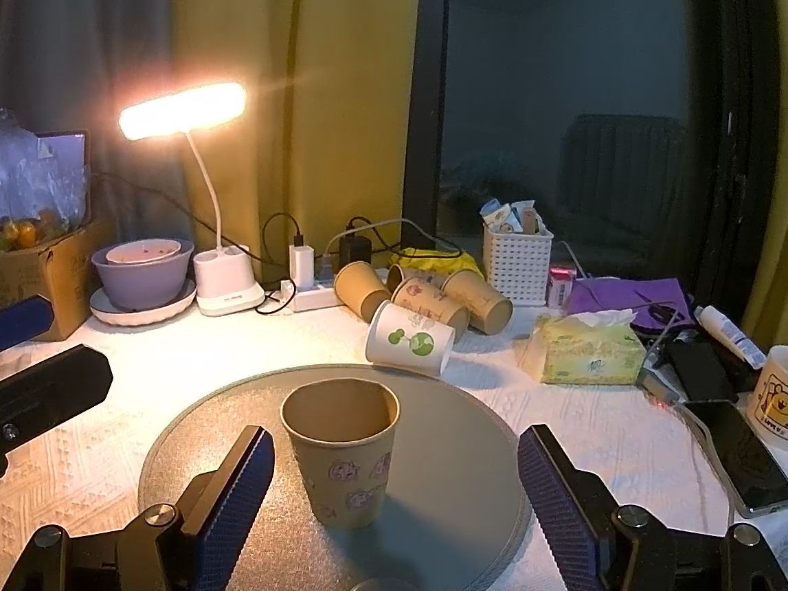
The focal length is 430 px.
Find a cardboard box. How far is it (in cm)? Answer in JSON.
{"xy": [55, 269], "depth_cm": 42.3}
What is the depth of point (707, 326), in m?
0.455
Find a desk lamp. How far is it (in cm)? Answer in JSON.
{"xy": [227, 285], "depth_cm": 60.9}
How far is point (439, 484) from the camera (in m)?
0.300
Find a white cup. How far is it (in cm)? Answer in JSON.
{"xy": [402, 337], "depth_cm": 43.7}
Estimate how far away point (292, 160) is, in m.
0.592
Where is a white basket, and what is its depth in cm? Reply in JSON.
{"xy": [517, 260], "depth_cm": 61.8}
